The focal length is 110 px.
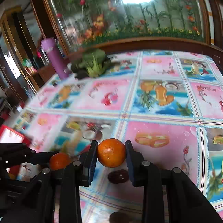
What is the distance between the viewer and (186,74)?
9.65 inches

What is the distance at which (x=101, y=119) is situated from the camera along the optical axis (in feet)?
0.679

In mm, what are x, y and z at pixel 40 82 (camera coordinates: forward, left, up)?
(1771, 1452, 609)

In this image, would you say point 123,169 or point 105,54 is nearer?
point 123,169

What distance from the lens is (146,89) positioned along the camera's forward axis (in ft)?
0.780

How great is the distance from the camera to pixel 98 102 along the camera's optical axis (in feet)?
0.808

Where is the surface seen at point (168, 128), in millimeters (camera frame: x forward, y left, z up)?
(154, -93, -28)

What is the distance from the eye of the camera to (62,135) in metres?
0.204

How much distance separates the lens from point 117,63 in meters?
0.388

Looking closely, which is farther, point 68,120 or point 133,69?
point 133,69

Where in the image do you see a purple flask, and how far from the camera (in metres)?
(55, 58), 0.387 metres

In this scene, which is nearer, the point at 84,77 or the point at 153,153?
the point at 153,153

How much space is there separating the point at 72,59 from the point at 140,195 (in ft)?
4.993

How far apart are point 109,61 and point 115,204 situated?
0.387 meters

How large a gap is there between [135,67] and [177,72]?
140 mm

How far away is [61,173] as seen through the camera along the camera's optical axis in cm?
6.5

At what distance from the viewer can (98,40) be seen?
3.441 feet

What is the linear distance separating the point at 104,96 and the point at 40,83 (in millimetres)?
2152

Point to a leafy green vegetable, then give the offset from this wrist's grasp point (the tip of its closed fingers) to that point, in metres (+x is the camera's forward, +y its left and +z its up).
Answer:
[94,64], offset (0.190, 0.058, 0.195)
